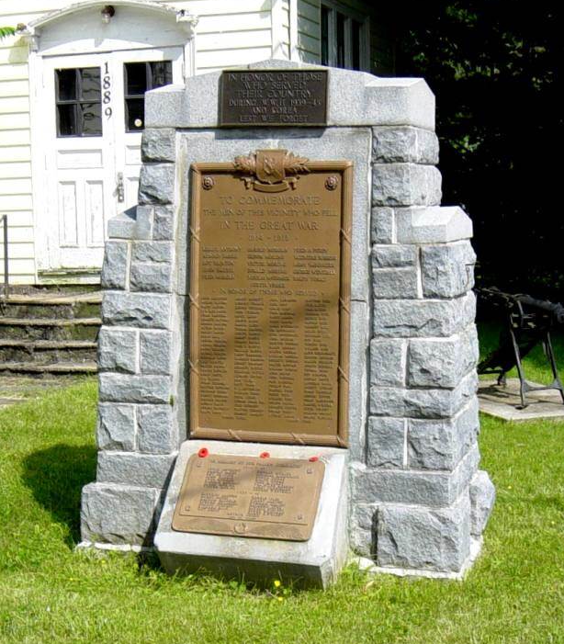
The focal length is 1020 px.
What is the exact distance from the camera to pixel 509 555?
5164 mm

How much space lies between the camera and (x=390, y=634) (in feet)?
13.9

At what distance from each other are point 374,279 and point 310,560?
1341mm

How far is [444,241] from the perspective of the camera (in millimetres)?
4765

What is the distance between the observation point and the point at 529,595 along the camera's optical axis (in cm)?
460

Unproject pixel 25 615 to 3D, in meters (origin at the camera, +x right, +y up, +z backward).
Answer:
(-1.10, -1.25, -4.38)

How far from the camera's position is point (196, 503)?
4903 mm

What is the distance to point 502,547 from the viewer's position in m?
5.28

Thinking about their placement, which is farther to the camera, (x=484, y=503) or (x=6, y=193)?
(x=6, y=193)

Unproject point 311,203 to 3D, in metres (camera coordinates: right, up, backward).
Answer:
(0.14, 0.57, -4.93)

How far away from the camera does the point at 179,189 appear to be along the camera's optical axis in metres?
5.15

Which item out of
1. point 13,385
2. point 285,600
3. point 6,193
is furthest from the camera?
point 6,193

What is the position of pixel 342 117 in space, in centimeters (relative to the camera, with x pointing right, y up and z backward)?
(29, 98, -487)

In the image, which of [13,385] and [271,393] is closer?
[271,393]

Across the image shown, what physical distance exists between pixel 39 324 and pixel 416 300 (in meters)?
6.58

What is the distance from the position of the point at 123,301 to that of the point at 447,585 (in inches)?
82.9

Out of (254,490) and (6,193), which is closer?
(254,490)

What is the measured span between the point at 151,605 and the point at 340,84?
2.55 m

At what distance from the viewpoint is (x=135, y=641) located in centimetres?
414

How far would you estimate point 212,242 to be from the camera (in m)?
5.08

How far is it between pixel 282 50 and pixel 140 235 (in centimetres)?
588

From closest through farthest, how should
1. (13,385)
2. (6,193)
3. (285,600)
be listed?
(285,600) < (13,385) < (6,193)

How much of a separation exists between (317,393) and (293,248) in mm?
715
